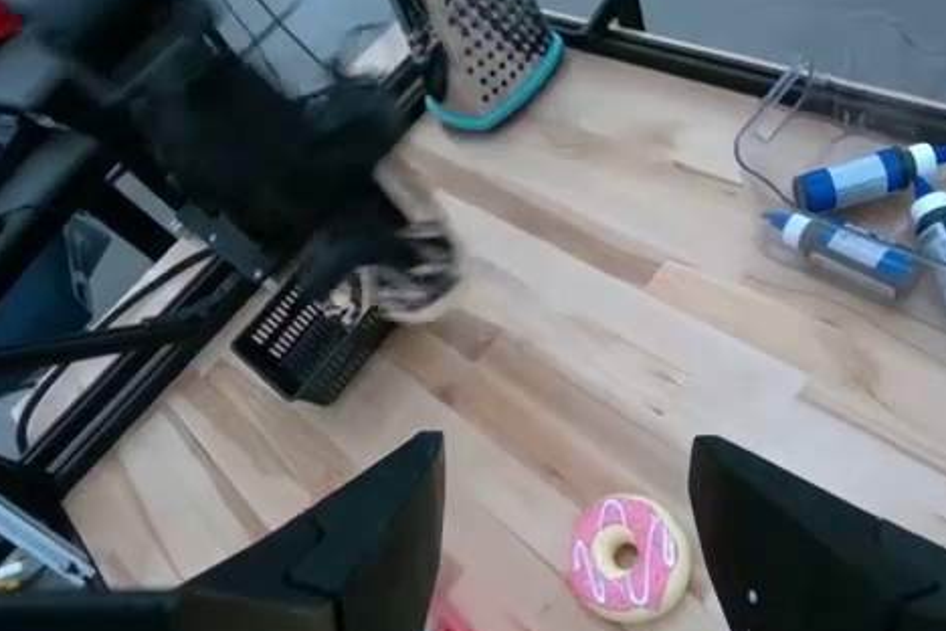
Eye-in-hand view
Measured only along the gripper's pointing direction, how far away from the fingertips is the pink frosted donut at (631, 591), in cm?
23.9 cm ahead.
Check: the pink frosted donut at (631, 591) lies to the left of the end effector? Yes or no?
no
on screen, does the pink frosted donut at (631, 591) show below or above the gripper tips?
The pink frosted donut at (631, 591) appears below the gripper tips in the image.
